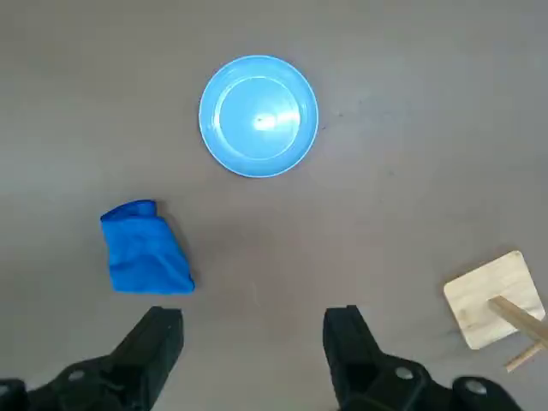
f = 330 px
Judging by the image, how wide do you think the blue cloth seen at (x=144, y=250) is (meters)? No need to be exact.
0.12 m.

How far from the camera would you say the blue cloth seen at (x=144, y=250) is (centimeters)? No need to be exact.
58 cm.

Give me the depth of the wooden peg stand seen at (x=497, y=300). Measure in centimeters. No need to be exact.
62 cm.

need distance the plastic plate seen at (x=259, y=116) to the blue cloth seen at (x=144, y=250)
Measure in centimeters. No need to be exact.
31 cm.

